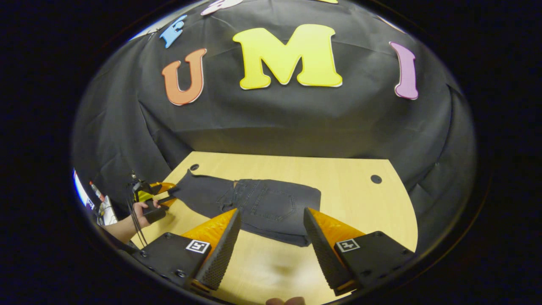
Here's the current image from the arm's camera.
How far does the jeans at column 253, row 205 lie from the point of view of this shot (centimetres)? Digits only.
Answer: 37.3
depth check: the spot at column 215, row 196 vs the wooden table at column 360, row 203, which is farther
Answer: spot at column 215, row 196
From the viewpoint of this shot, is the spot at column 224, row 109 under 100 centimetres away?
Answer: Yes.
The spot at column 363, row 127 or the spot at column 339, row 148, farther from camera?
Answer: spot at column 339, row 148
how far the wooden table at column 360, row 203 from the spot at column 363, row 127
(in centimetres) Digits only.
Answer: 32.4
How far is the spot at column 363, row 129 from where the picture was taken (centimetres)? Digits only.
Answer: 44.3
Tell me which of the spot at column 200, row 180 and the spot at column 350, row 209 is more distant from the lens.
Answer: spot at column 200, row 180
